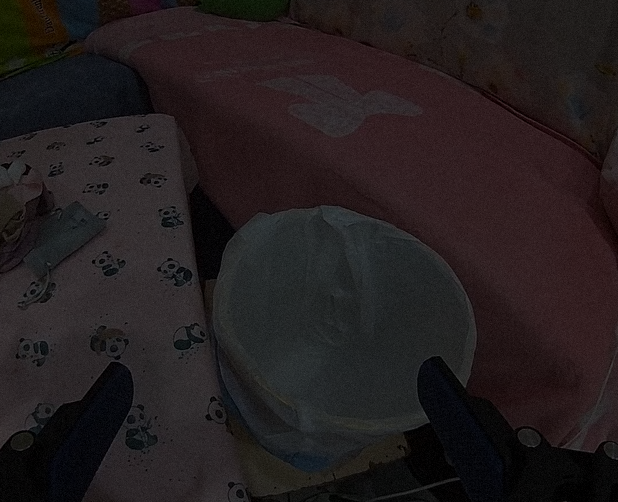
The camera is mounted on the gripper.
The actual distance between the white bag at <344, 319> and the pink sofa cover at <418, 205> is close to 19 centimeters.
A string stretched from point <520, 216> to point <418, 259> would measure 18 centimeters.
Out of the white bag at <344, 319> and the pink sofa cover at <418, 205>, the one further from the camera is the white bag.
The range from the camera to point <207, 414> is 22 centimeters.
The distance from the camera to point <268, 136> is 48 centimeters.
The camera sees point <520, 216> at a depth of 42 centimeters.
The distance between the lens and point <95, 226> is 32 centimeters.
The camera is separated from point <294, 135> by 46 centimeters.
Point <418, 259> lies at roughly 38 centimeters from the camera.
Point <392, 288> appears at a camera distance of 42 centimeters.
